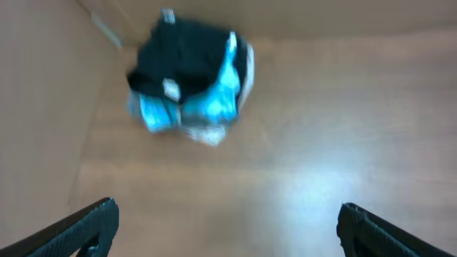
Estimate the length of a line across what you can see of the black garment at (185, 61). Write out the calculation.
Actual size ≈ 17.1 cm
Endpoints: (140, 49), (218, 71)
Apparent size = √((218 − 140)² + (71 − 49)²) = 81 px
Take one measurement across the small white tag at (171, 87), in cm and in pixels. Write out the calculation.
Actual size ≈ 3.9 cm
Endpoints: (170, 79), (173, 99)
Apparent size = √((173 − 170)² + (99 − 79)²) = 20 px
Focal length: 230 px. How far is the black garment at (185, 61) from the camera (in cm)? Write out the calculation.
Depth = focal length × actual size / apparent size = 230 × 17.1 / 81 = 48.6 cm
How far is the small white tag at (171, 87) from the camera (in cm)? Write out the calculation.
Depth = focal length × actual size / apparent size = 230 × 3.9 / 20 = 44.9 cm
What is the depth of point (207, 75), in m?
0.433
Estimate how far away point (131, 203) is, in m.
0.551
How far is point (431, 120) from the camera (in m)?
0.508
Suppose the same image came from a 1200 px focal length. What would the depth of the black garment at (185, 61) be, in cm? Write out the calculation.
Depth = focal length × actual size / apparent size = 1200 × 17.1 / 81 = 253.3 cm
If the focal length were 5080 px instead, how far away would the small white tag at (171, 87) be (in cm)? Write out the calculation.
Depth = focal length × actual size / apparent size = 5080 × 3.9 / 20 = 990.6 cm
